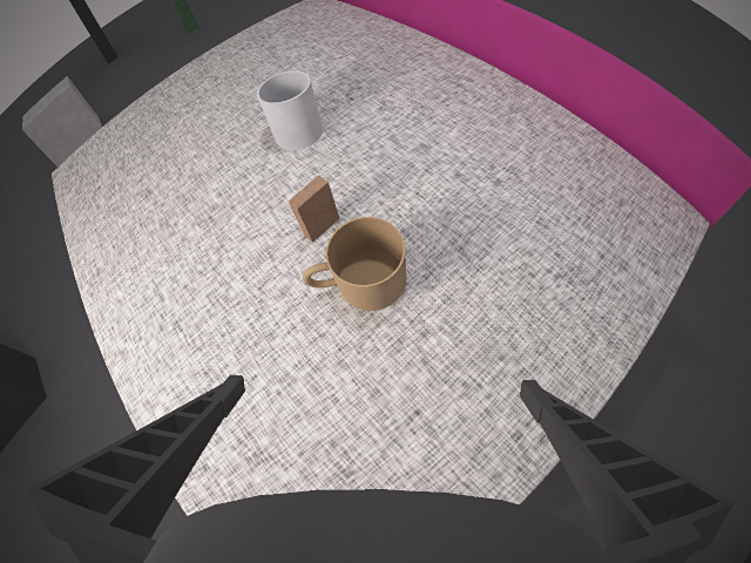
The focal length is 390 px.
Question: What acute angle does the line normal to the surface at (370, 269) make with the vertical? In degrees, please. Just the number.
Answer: 0

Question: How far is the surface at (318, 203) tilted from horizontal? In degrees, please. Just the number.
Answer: 90

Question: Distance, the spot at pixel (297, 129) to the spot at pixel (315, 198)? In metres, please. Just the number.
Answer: 0.179

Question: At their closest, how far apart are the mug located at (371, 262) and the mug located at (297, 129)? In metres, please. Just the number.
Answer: 0.229

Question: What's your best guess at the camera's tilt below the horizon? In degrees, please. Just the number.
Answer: 65

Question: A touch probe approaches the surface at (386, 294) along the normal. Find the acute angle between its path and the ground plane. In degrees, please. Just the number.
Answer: 0

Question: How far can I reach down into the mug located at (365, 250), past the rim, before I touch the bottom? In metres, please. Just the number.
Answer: 0.075

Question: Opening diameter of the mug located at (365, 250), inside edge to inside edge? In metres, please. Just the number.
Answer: 0.087

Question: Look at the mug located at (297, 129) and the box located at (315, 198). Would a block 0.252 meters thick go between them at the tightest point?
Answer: no

